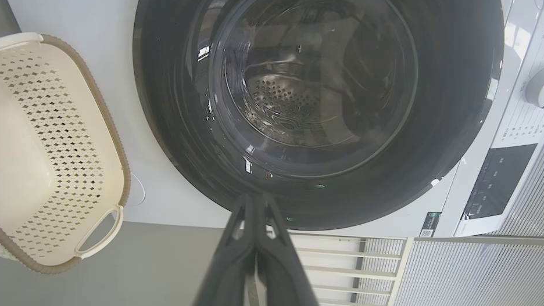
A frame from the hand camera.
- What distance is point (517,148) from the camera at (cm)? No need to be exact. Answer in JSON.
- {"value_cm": 42}
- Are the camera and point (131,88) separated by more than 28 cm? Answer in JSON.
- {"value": true}
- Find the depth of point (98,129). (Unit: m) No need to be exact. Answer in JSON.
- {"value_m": 0.43}
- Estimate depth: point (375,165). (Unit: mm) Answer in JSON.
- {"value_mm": 422}
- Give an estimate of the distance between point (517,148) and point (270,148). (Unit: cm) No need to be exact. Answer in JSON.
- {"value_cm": 36}
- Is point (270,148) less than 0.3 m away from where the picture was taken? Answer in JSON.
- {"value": false}
